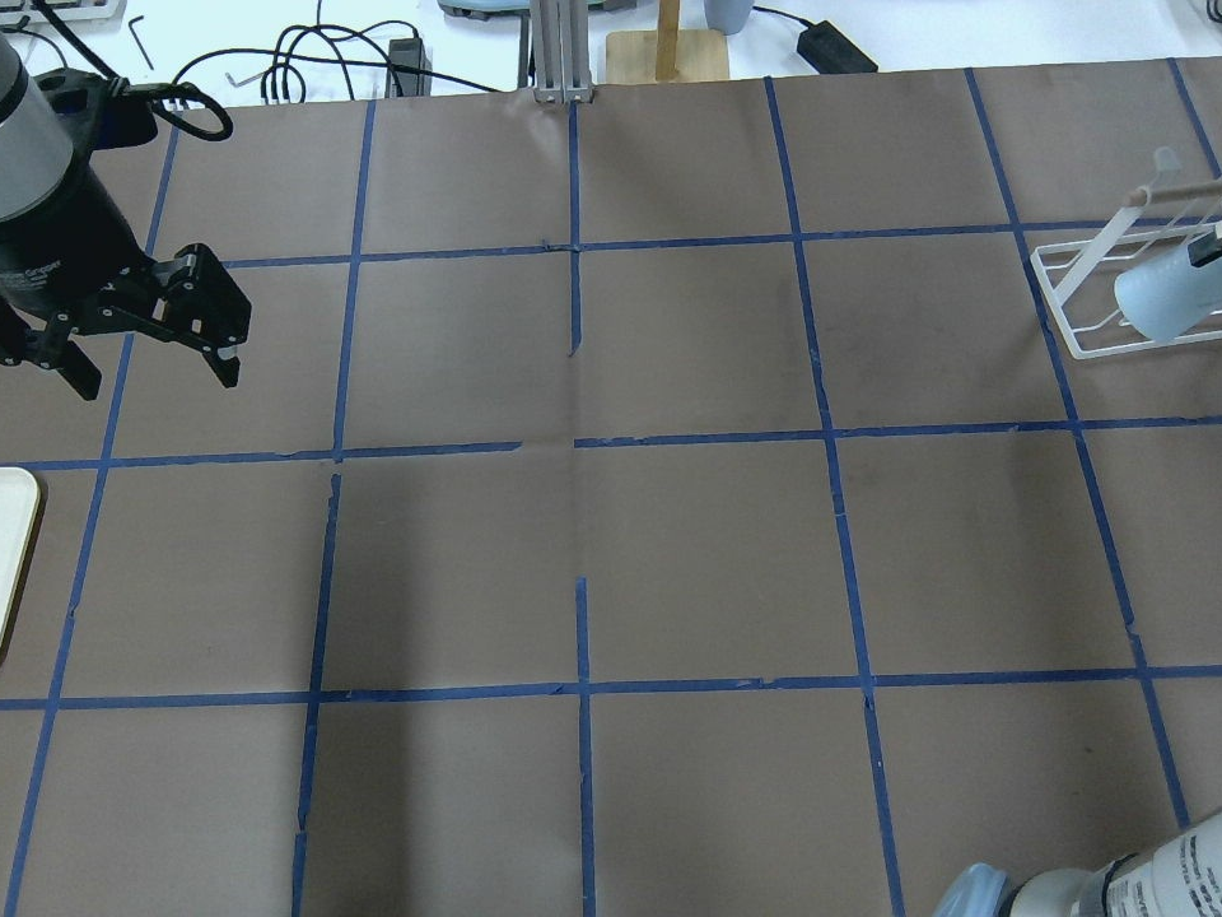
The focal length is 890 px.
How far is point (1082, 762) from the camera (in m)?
0.741
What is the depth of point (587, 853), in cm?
72.5
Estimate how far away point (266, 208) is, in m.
1.035
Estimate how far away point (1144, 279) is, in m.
0.795
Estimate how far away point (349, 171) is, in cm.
104.4
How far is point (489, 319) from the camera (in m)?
0.949
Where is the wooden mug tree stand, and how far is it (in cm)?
(668, 52), 114.2 cm
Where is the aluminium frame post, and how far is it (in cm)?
(559, 29), 97.2 cm
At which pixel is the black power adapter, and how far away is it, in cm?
(829, 51), 115.7 cm
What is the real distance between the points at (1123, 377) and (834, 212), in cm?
33.5
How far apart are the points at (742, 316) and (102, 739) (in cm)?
73.4
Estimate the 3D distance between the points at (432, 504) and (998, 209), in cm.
69.0
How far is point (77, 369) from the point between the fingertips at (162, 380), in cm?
4.9
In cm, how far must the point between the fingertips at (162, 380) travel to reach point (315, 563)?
31.3
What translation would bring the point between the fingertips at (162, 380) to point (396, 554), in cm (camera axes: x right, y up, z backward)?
10.1, -14.2, -27.2
